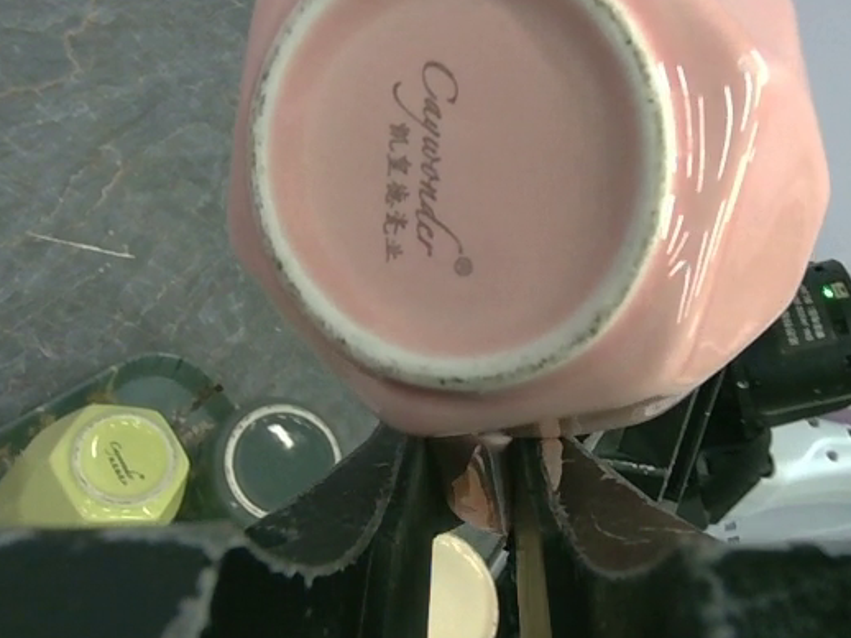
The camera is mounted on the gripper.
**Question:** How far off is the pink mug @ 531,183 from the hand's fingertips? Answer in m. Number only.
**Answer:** 0.081

